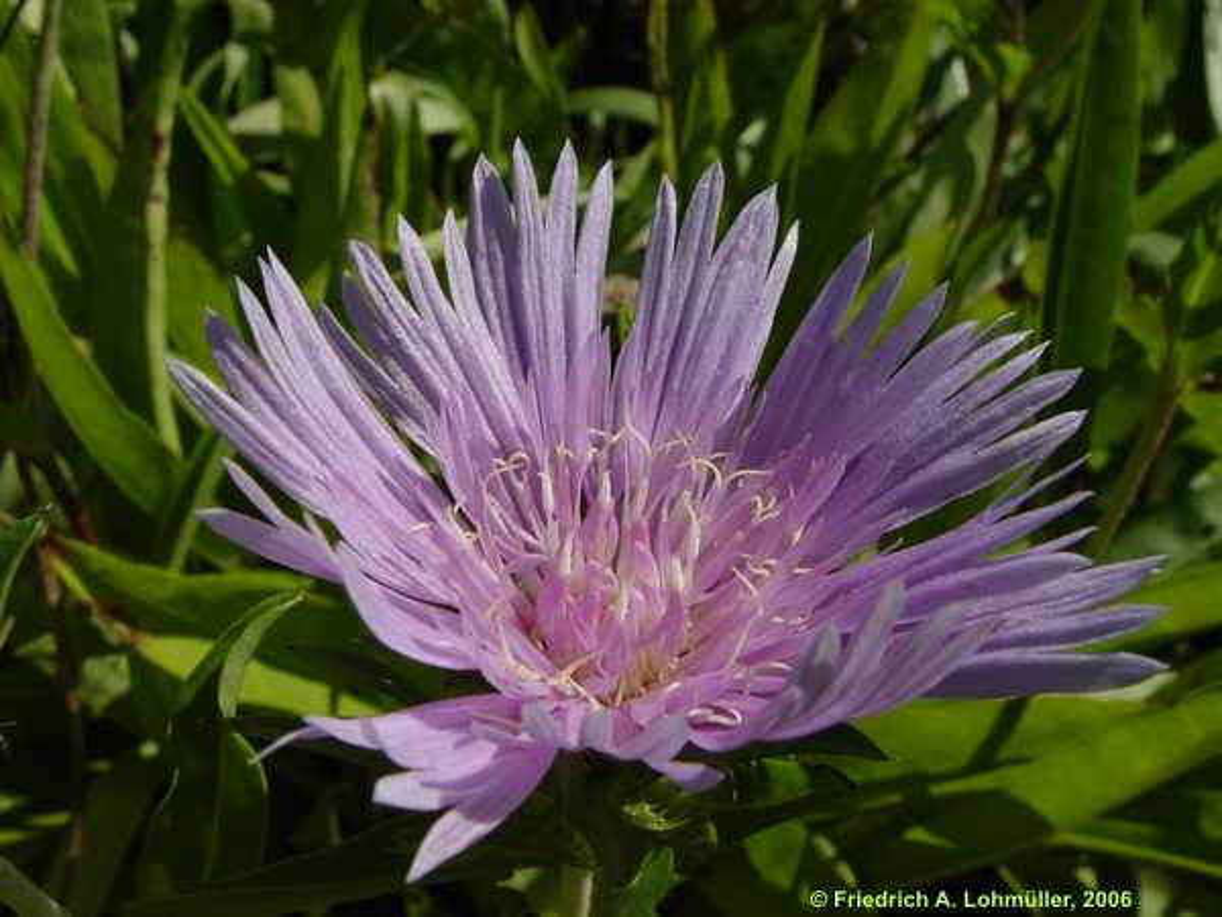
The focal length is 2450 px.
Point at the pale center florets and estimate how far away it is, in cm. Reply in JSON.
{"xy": [630, 559], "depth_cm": 16.4}
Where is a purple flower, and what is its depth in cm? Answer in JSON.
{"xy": [654, 500], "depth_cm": 17.0}
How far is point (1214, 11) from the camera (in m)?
0.245
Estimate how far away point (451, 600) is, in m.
0.154
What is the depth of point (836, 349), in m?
0.165
